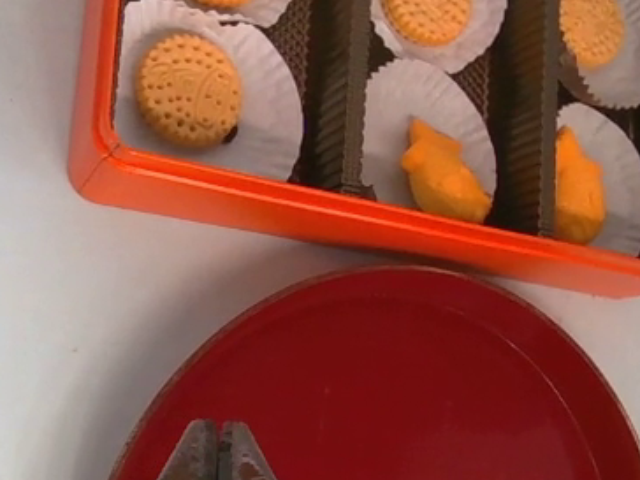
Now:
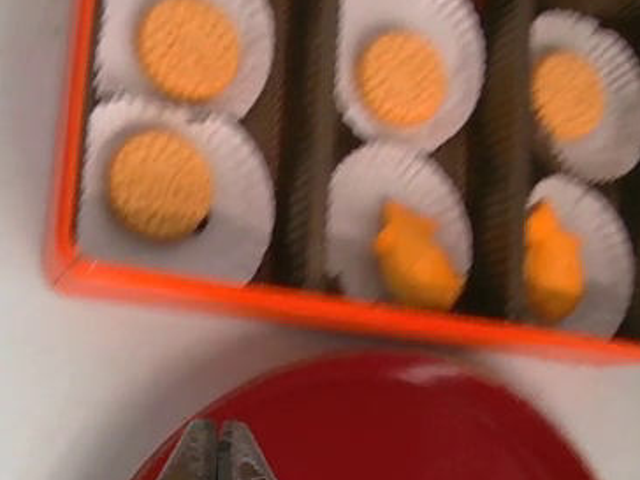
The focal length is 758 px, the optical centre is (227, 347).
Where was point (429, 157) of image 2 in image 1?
[455, 78]
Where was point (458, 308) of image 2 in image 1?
[488, 224]
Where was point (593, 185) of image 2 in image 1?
[613, 114]
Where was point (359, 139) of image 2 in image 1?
[389, 53]
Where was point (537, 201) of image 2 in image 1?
[560, 127]
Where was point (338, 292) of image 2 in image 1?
[372, 199]
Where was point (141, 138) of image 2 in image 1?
[171, 39]
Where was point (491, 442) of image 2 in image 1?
[514, 367]
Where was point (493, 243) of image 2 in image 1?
[518, 164]
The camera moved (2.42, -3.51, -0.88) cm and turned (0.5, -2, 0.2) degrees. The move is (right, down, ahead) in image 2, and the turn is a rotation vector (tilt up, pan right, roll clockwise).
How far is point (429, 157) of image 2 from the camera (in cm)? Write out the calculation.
Same point in image 1: (455, 78)
Lens distortion: small
With the camera's turn undone = (455, 78) rotated by (-0.5, 2, -0.2) degrees = (482, 82)
Disparity in y = 82 - 157 = -75 px
Pixels from centre = 82 - 347 = -265 px
Depth = (focal length × move down - pixels from centre × move ahead) / disparity = (758 × (-3.51) - (-265) × (-0.88)) / (-75) = (-2660.58 - 233.2) / (-75) = -2893.78 / (-75) = 38.6 cm
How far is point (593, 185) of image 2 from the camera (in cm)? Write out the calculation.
Same point in image 1: (613, 114)
Lens distortion: small
With the camera's turn undone = (613, 114) rotated by (-0.5, 2, -0.2) degrees = (645, 116)
Disparity in y = 116 - 185 = -69 px
Pixels from centre = 116 - 347 = -231 px
Depth = (focal length × move down - pixels from centre × move ahead) / disparity = (758 × (-3.51) - (-231) × (-0.88)) / (-69) = (-2660.58 - 203.28) / (-69) = -2863.86 / (-69) = 41.5 cm
